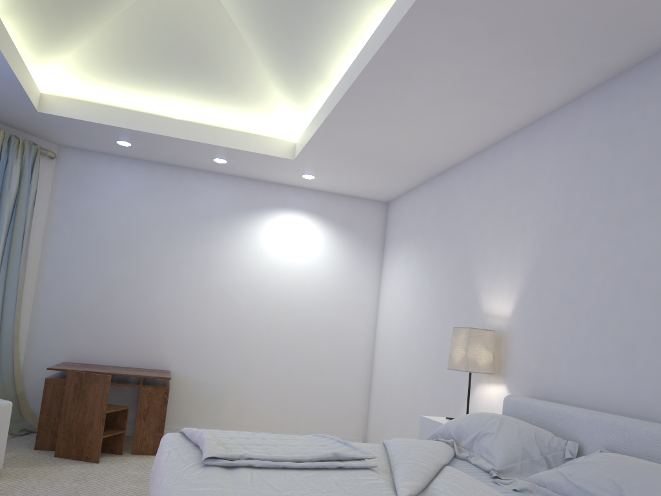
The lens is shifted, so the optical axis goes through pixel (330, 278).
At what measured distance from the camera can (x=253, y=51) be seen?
14.0ft

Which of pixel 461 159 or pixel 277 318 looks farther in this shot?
pixel 277 318

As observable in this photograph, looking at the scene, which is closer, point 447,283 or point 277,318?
point 447,283

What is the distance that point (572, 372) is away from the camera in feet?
9.69

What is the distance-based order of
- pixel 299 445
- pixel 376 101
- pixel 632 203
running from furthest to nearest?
pixel 376 101 → pixel 632 203 → pixel 299 445

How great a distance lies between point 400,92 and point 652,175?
1440 millimetres

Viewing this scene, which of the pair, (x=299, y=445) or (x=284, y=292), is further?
(x=284, y=292)

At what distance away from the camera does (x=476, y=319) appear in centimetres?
395

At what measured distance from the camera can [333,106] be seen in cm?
370

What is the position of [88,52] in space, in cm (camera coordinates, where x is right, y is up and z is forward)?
(-179, 167, 422)

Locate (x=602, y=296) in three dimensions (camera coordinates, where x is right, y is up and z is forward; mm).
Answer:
(1342, -89, 2819)

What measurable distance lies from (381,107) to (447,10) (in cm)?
111

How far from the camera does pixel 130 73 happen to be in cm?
438

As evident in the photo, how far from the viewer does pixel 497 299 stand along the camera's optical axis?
3.73 meters

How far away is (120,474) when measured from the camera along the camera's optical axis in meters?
3.78

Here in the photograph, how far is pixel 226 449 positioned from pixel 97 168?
3.84 m

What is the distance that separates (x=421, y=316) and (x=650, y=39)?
271cm

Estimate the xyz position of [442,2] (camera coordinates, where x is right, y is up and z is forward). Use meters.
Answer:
(0.48, 1.19, 2.46)

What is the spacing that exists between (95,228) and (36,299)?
0.79 meters

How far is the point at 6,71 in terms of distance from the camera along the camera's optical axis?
12.0ft

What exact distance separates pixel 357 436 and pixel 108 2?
4.25 metres

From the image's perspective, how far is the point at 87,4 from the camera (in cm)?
374

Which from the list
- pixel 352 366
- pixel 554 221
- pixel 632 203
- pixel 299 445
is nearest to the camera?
pixel 299 445
